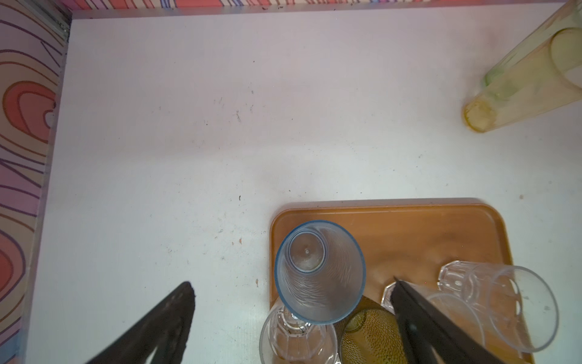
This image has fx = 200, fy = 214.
Depth ordering question: the spot at pixel <165, 332> in front of the spot at pixel <86, 210> relative to the camera?
=> yes
Depth ordering question: the spot at pixel <207, 341> in front of the spot at pixel <121, 137> relative to the camera?
=> yes
Depth ordering question: the spot at pixel <381, 85> in front of the spot at pixel <253, 281> relative to the camera?
=> no
How far do you reckon the spot at pixel <207, 341> is from the spot at pixel <253, 281> (centimeters)?
=> 9.7
What's the distance to the spot at pixel <80, 294> from the camera position (centimeters)?
=> 29.9
Between the spot at pixel <165, 332> and the spot at pixel <86, 210>, what's the distance (centimeters)?
=> 37.1
